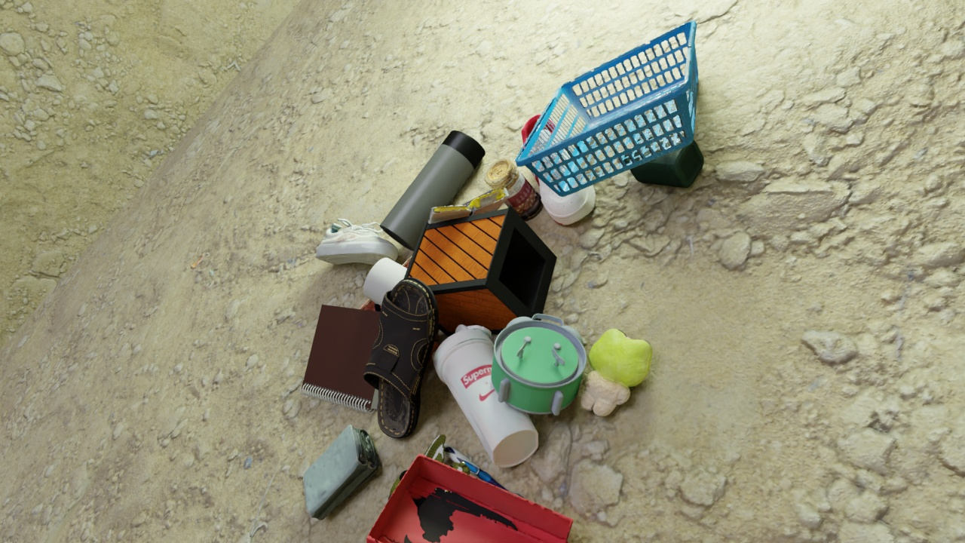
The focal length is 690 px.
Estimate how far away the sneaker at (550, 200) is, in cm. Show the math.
Edges: (521, 129), (587, 216)
True span across the line of sight ≈ 18.4 cm
Apparent span = √((587 − 521)² + (216 − 129)²) = 109 px
Depth = focal length × true span / apparent span = 690 × 18.4 / 109 = 116.5 cm
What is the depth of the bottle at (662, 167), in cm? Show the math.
Edges: (636, 179), (701, 151)
True span across the line of sight ≈ 10.8 cm
Apparent span = √((701 − 636)² + (179 − 151)²) = 71 px
Depth = focal length × true span / apparent span = 690 × 10.8 / 71 = 105.0 cm
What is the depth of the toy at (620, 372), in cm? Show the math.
Edges: (629, 337), (597, 415)
True span across the line of sight ≈ 10.9 cm
Apparent span = √((629 − 597)² + (415 − 337)²) = 84 px
Depth = focal length × true span / apparent span = 690 × 10.9 / 84 = 89.5 cm
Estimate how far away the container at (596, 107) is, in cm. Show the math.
Edges: (516, 161), (697, 70)
True span across the line of sight ≈ 31.1 cm
Apparent span = √((697 − 516)² + (161 − 70)²) = 203 px
Depth = focal length × true span / apparent span = 690 × 31.1 / 203 = 105.7 cm
